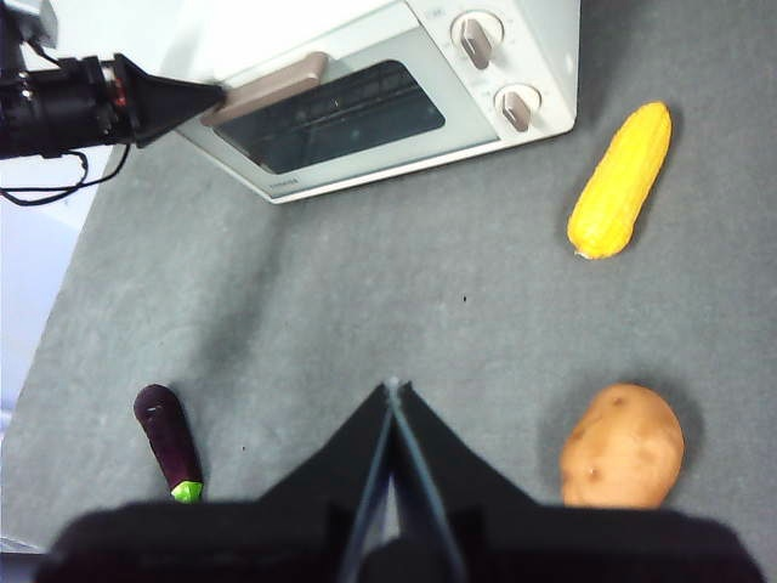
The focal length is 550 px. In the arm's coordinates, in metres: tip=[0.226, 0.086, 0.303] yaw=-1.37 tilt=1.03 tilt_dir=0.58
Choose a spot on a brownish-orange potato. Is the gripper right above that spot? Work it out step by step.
Brownish-orange potato: at (622, 456)
Spot straight below the gripper: (633, 542)
Error right in the picture ≈ 0.012 m, after correcting for the viewing angle (in raw pixels, the point is left of the landing spot)
Error up in the picture ≈ 0.039 m
Picture right, in the arm's axes = (cos(yaw), sin(yaw)) = (cos(-1.37), sin(-1.37)) = (0.199, -0.980)
Picture up, in the arm's axes = (-sin(yaw), cos(yaw)) = (0.980, 0.199)
Move = error right · picture right + error up · picture up = 0.012 · (0.199, -0.980) + 0.039 · (0.980, 0.199) = (0.041, -0.004) m
Target = tip + move = (0.226, 0.086) + (0.041, -0.004) = (0.267, 0.082) m
Length of the move = √(0.041² + (-0.004)²) = 0.041 m
Lined up (within 0.02 m)? 0.041 ≥ 0.02, so no
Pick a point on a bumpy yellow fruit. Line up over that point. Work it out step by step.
Bumpy yellow fruit: at (600, 227)
Spot straight below the gripper: (633, 542)
Error right in the picture ≈ 0.029 m, after correcting for the viewing angle (in raw pixels, the point is left of the landing spot)
Error up in the picture ≈ 0.203 m
Picture right, in the arm's axes = (cos(yaw), sin(yaw)) = (cos(-1.37), sin(-1.37)) = (0.199, -0.980)
Picture up, in the arm's axes = (-sin(yaw), cos(yaw)) = (0.980, 0.199)
Move = error right · picture right + error up · picture up = 0.029 · (0.199, -0.980) + 0.203 · (0.980, 0.199) = (0.205, 0.012) m
Target = tip + move = (0.226, 0.086) + (0.205, 0.012) = (0.431, 0.098) m
Length of the move = √(0.205² + 0.012²) = 0.205 m
Already lined up (within 0.02 m)? 0.205 ≥ 0.02, so no
